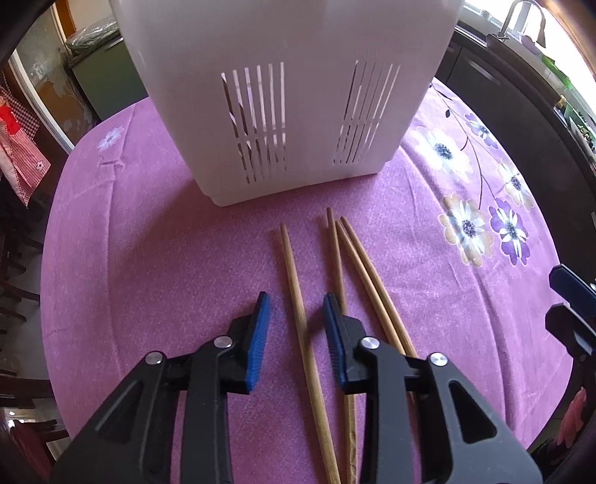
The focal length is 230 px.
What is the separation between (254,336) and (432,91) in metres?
0.362

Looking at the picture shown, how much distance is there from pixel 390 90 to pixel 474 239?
0.448 ft

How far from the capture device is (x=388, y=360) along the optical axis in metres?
0.067

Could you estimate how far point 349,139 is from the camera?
0.117 m

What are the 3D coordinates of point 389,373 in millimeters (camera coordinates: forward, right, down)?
(61, 30, 42)

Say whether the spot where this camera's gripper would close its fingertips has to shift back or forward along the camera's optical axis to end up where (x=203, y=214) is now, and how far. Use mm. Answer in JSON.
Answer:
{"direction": "forward", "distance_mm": 19}

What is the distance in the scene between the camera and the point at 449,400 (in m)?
0.044

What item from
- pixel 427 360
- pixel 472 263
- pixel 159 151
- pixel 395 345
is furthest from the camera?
pixel 159 151

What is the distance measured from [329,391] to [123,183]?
0.230 metres

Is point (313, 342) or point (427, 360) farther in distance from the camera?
point (313, 342)

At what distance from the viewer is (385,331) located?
0.398 ft

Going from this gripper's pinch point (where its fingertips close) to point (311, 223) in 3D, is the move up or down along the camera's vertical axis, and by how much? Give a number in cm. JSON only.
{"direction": "up", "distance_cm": 4.8}

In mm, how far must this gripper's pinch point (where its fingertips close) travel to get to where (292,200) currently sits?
68

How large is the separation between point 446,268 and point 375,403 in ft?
0.406

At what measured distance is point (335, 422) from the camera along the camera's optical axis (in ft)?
0.335

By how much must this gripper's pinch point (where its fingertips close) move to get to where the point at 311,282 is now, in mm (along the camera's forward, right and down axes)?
(3, 10, -12)

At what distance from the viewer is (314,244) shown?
0.142 metres

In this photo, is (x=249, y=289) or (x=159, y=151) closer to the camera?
(x=249, y=289)

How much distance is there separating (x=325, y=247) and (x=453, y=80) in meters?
0.806

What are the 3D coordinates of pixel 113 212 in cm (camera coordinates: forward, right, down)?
(15.0, -15.7, -2.7)

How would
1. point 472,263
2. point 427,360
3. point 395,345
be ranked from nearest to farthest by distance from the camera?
point 427,360
point 395,345
point 472,263

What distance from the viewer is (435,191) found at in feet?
0.527

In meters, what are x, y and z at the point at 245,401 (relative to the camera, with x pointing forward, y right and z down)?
(0.107, -0.029, 0.090)

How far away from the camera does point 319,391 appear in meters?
0.108

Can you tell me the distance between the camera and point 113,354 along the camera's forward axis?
0.110 meters

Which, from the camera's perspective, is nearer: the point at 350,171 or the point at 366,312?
the point at 366,312

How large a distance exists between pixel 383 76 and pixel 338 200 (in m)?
0.090
